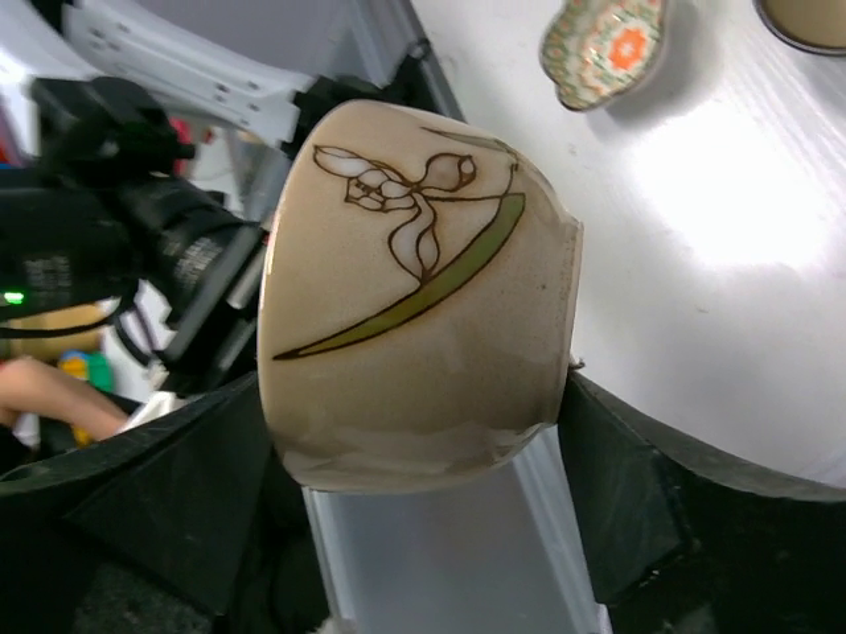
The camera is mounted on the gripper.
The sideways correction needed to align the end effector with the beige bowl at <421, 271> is 0.3cm right.
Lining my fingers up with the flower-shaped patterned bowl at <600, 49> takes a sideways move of 12.8cm right.
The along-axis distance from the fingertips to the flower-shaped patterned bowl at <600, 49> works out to 31.8cm.
